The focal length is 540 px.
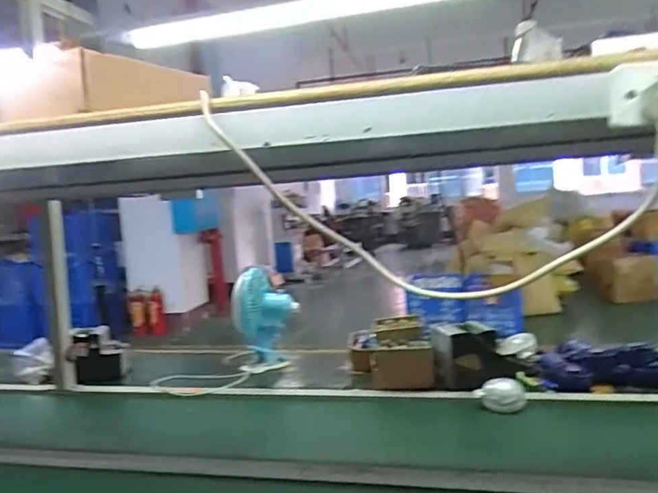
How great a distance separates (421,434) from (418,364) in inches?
10.66

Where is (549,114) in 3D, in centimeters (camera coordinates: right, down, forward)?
(19.9, -11.9, 48.8)

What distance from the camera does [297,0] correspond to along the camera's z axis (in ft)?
4.394

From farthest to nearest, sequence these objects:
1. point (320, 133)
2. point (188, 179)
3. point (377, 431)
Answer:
1. point (188, 179)
2. point (377, 431)
3. point (320, 133)

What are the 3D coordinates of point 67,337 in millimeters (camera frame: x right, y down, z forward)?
(-706, 246, 1461)

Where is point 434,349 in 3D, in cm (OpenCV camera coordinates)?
(25.6, 25.2, 131.3)

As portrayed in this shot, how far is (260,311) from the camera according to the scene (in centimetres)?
153.4

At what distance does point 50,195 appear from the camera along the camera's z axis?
1.305 meters

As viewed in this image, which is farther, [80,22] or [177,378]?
[177,378]

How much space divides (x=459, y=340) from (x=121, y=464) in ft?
2.533

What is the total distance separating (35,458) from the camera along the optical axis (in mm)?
1072

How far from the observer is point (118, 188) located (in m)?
1.276

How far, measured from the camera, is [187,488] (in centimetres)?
99.6

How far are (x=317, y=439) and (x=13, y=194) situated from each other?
0.938 meters

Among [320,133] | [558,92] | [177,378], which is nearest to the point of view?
[558,92]

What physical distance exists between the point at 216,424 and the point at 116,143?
83.8cm

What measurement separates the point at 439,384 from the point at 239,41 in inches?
41.03

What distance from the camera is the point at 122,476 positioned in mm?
1024

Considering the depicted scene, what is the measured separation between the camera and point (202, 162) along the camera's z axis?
44.98 inches

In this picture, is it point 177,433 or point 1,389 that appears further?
point 1,389

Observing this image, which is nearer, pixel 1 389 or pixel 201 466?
pixel 201 466

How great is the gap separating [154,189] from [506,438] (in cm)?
95.2

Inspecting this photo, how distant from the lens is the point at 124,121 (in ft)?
1.903
